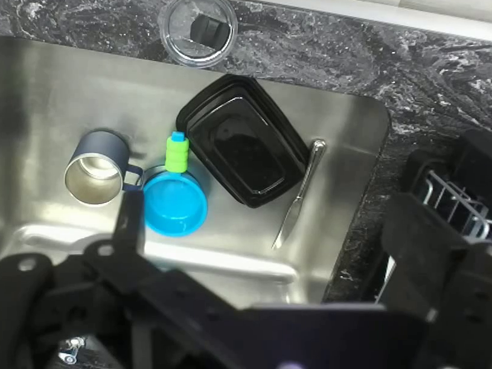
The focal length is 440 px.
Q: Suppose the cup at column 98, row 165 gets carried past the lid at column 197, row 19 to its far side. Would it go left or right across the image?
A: Right.
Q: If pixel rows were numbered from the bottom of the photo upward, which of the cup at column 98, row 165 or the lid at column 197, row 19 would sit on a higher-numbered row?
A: The lid.
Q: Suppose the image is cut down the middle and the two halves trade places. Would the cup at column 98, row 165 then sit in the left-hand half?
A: No.
